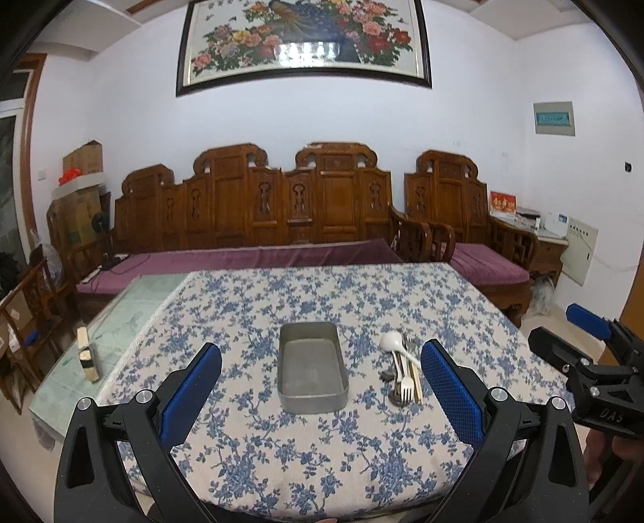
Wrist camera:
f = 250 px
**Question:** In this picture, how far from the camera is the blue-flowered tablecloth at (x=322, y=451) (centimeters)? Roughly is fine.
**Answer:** about 31 cm

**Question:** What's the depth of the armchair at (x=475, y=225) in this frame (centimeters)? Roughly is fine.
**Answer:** about 155 cm

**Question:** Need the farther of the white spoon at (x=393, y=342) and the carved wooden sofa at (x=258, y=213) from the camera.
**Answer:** the carved wooden sofa

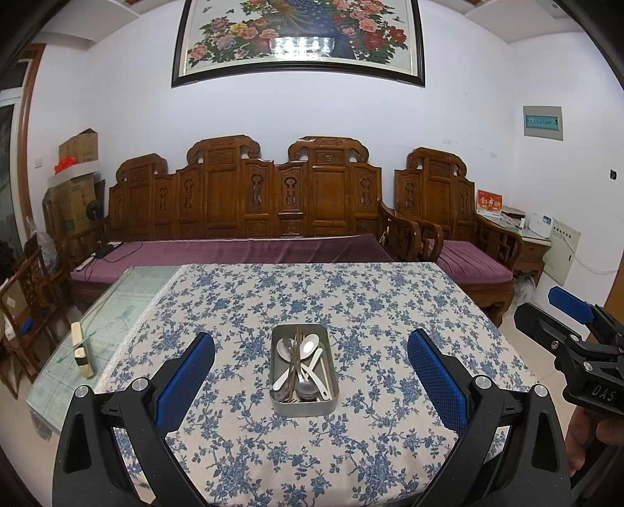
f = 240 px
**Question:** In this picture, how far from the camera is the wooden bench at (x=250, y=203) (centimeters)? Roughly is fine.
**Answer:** about 147 cm

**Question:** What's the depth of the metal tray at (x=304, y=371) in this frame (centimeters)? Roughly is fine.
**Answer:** about 45 cm

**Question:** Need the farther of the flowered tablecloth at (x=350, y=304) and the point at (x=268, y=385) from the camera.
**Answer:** the flowered tablecloth at (x=350, y=304)

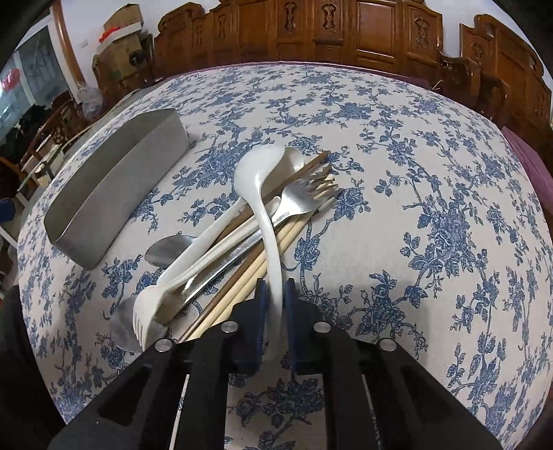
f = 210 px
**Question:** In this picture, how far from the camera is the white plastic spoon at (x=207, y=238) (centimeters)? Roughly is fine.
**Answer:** about 14 cm

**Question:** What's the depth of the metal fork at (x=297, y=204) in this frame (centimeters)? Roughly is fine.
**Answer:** about 15 cm

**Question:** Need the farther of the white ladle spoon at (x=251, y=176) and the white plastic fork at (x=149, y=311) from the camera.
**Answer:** the white ladle spoon

